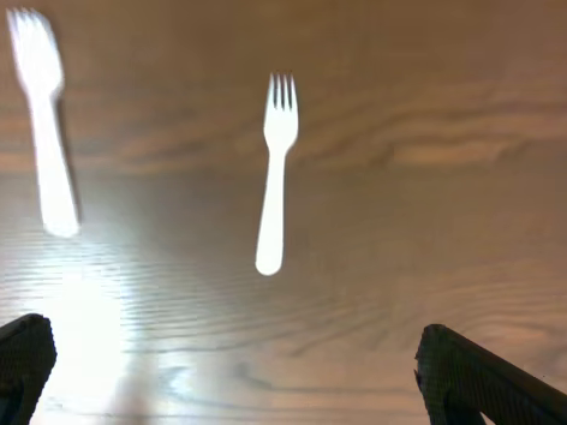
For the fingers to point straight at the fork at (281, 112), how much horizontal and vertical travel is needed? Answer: The in-plane displacement between the gripper axis and the fork at (281, 112) amounts to 36 mm right and 14 mm up.
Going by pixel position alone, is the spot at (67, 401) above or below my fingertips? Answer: In the picture, the spot at (67, 401) is below the fingertips.
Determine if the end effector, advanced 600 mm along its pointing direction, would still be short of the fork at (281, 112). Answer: No.
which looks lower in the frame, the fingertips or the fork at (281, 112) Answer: In the frame, the fingertips appear lower than the fork at (281, 112).
